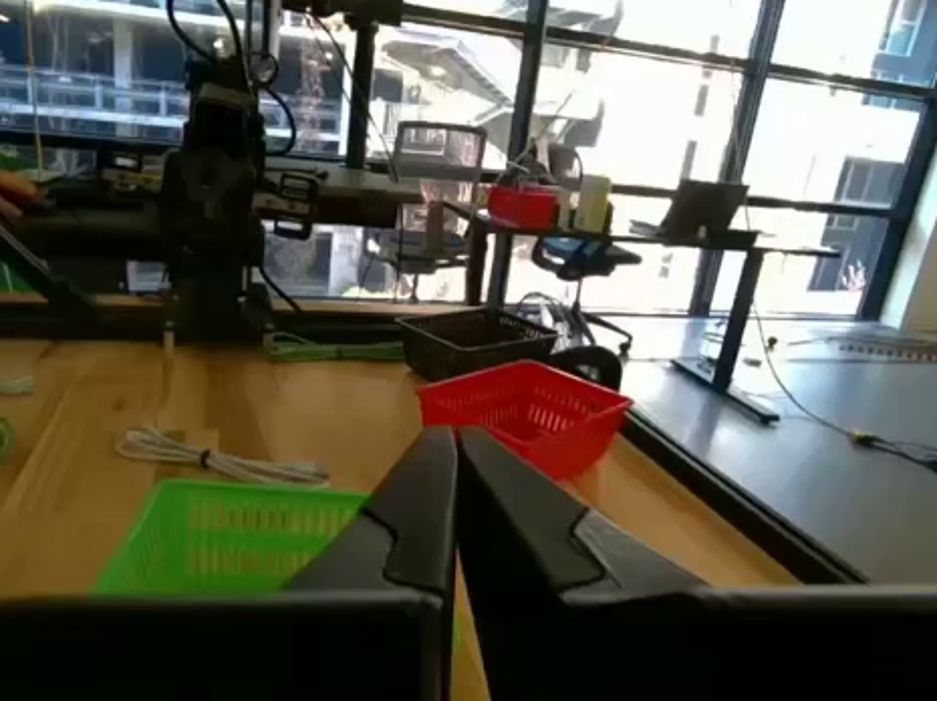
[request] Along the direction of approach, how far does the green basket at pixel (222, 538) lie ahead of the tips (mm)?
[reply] 203 mm
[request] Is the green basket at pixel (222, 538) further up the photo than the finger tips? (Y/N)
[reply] N
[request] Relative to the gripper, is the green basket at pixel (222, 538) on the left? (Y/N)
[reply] Y
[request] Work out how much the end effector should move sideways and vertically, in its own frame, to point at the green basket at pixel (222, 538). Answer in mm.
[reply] left 108 mm; down 174 mm
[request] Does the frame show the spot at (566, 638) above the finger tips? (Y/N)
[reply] N
